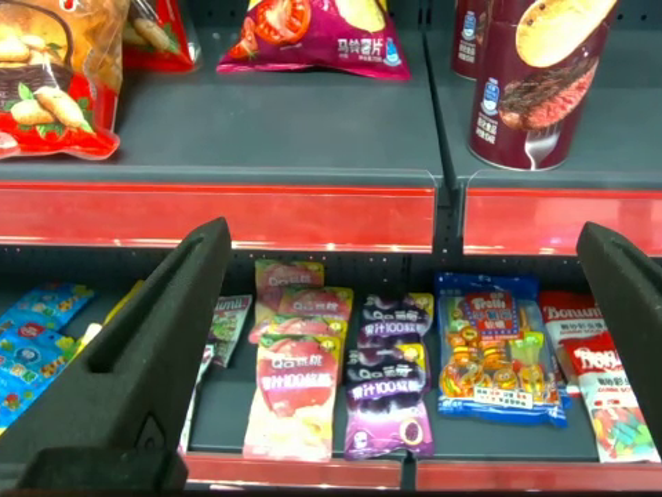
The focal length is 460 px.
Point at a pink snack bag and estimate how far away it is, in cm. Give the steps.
Position in the image: (301, 33)
Opposite edges: (241, 34), (397, 40)
Span in pixels = √((397 - 241)² + (40 - 34)²) = 156 px
Actual span ≈ 13.0 cm
Distance from the camera = focal length · actual span / span in pixels = 460 · 13.0 / 156 = 38.3 cm
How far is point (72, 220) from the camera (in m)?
0.288
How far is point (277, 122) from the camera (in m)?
0.330
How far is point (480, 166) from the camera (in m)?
0.285
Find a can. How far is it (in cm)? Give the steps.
Position in the image: (546, 33)
Opposite edges: (480, 69), (587, 89)
Span in pixels = √((587 - 480)² + (89 - 69)²) = 109 px
Actual span ≈ 6.0 cm
Distance from the camera = focal length · actual span / span in pixels = 460 · 6.0 / 109 = 25.3 cm
